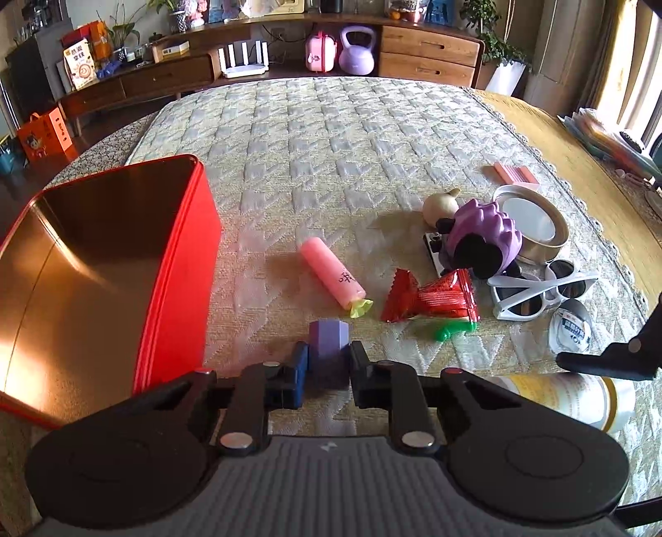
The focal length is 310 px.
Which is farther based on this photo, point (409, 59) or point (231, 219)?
point (409, 59)

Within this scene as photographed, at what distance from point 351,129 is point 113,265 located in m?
0.278

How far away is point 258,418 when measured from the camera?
0.069 meters

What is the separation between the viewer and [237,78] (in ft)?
4.412

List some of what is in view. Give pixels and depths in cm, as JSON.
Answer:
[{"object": "pink tube", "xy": [331, 276], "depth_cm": 18.6}, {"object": "purple toy", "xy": [484, 235], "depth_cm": 17.4}, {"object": "open red tin", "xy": [173, 264], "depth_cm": 13.6}, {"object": "small purple block", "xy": [328, 338], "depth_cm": 14.6}, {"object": "red wrapper", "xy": [430, 298], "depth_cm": 16.6}, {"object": "round metal lid", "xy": [533, 223], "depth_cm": 21.1}]

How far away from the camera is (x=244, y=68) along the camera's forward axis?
1.350 meters

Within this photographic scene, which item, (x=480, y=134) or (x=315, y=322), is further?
(x=480, y=134)

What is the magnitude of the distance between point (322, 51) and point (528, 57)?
3.816 ft

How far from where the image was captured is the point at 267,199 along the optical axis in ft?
0.815

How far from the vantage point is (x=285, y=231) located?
0.227m

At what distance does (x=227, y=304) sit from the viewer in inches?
7.46

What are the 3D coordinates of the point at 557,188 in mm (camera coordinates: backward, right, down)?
(-280, 270, -102)

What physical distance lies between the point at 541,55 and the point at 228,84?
1.720 metres

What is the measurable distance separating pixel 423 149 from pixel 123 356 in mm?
330

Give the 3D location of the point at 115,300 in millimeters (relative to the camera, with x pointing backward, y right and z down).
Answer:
(-188, -155, 18)

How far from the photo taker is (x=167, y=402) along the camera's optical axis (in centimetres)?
7.6

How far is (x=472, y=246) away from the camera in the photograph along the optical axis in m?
0.176

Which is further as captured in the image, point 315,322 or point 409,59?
point 409,59
